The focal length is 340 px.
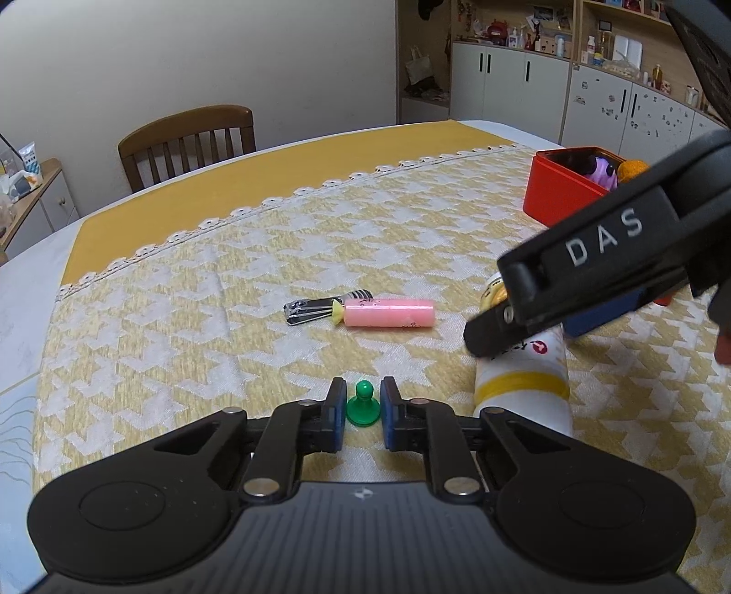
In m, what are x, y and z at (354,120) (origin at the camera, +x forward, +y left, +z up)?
(1.230, 0.032, 0.735)

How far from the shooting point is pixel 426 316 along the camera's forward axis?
0.198 meters

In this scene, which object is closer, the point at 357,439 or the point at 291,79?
the point at 357,439

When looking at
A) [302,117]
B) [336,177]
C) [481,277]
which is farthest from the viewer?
[302,117]

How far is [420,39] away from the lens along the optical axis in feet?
7.974

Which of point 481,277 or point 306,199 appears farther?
point 306,199

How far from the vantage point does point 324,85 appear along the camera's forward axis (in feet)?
3.518

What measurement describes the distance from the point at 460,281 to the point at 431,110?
9.568 feet

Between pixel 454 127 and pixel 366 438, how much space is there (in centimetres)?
58.8

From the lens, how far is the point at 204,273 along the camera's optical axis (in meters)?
0.252

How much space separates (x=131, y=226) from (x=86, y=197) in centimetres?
82.6

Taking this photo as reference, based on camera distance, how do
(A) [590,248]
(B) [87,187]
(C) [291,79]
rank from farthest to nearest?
1. (C) [291,79]
2. (B) [87,187]
3. (A) [590,248]

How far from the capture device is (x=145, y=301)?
0.231 m

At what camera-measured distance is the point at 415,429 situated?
9.8 cm

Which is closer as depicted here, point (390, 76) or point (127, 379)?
point (127, 379)

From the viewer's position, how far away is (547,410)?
4.24 inches

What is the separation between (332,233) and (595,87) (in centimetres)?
213.2

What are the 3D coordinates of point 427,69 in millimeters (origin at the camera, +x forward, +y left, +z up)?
(2604, -610, 2186)

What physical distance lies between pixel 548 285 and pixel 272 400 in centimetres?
14.2

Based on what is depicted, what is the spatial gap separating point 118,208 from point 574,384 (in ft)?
1.745

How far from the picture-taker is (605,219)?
70 millimetres

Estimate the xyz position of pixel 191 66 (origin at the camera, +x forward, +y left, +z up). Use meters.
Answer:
(0.776, 0.532, 0.740)

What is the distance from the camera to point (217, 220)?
0.316 m
